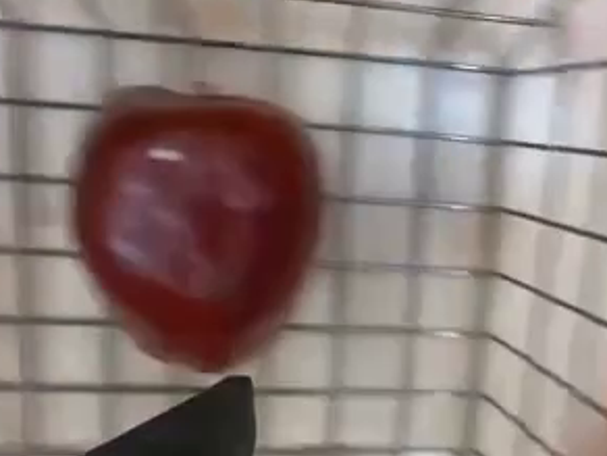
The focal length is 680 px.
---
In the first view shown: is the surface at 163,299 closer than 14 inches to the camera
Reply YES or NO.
YES
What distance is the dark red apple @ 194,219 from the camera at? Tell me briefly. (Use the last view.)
About 7.2 inches from the camera.
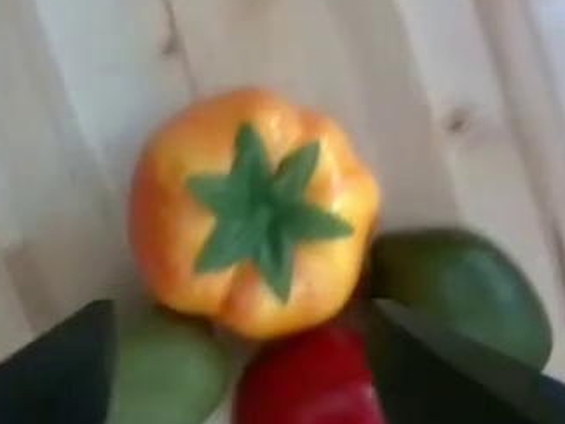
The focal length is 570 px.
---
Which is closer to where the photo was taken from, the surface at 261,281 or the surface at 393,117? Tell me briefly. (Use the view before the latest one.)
The surface at 261,281 is closer.
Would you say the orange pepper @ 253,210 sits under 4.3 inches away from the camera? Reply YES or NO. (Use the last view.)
NO
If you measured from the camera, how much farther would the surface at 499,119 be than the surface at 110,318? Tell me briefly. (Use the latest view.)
Just about 6.1 inches.
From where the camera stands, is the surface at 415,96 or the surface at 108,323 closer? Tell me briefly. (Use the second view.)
Pretty sure it's the surface at 108,323.
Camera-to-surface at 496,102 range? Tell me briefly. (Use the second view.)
It's about 9.9 inches away.
